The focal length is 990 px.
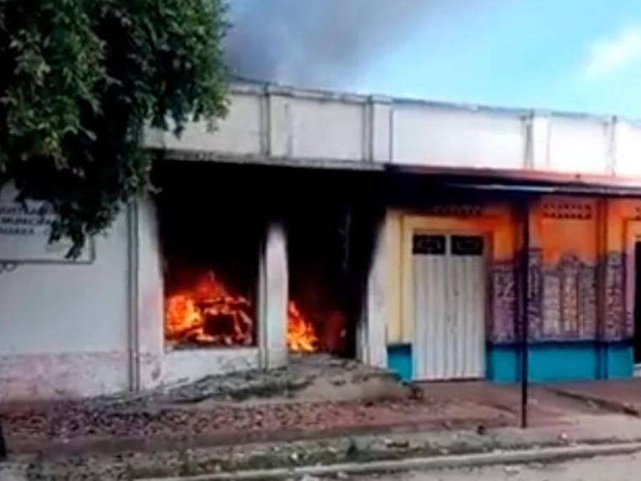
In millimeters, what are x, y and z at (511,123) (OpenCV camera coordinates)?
(3140, -1934, 16337)

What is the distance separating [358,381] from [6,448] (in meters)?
5.18

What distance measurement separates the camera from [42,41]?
8.06 m

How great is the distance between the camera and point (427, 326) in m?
16.0

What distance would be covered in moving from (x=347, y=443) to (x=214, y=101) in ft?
13.6

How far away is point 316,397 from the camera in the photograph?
13.7 meters

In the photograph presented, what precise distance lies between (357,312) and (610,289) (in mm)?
4833

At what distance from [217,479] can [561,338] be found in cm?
885

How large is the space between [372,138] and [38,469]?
7370mm

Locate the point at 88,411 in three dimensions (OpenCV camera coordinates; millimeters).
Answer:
(-2905, 2147, 12459)

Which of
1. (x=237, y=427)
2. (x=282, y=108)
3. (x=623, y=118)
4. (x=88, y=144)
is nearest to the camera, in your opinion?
(x=88, y=144)

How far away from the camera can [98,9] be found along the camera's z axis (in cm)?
853

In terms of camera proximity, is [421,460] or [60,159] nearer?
[60,159]

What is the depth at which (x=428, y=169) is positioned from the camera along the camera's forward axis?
14.4 m

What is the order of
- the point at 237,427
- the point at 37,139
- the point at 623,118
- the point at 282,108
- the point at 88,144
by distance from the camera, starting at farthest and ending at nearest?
the point at 623,118 > the point at 282,108 > the point at 237,427 > the point at 88,144 > the point at 37,139

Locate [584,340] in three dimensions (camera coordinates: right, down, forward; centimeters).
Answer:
(454, 171, 1705)

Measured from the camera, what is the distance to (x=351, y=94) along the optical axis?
15.1m

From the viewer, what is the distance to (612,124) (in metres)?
17.1

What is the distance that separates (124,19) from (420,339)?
8.59 m

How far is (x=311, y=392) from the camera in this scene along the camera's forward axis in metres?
13.8

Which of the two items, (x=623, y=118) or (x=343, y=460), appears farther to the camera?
(x=623, y=118)

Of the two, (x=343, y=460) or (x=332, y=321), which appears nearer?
(x=343, y=460)

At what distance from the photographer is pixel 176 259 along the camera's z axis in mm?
14262
